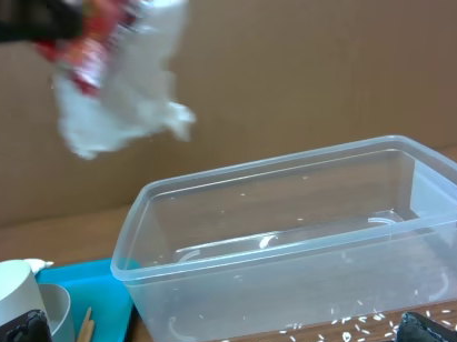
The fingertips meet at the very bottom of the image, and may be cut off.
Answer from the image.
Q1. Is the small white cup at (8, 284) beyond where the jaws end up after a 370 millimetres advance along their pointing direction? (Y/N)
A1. N

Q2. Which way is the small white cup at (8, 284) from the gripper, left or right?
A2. Left

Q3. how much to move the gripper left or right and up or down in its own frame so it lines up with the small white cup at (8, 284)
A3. 198 millimetres left / 138 millimetres down

